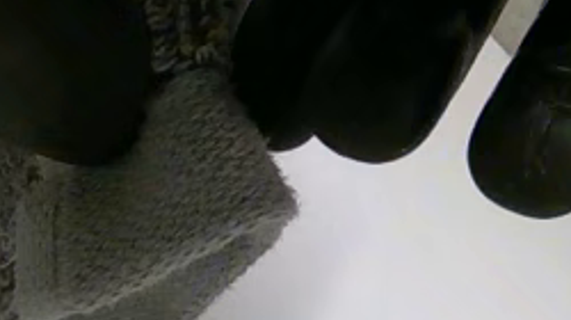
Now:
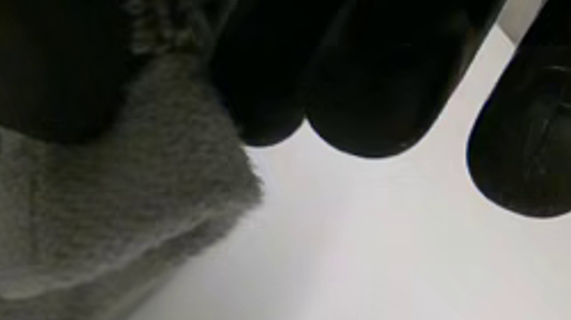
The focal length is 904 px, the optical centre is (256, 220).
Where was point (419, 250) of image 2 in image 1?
out of view
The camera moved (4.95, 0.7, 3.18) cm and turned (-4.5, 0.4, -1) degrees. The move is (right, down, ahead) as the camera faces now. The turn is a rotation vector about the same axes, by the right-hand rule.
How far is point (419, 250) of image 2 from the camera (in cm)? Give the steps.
Match in image 1: out of view, so can't triangulate
Depth ≈ 34.5 cm
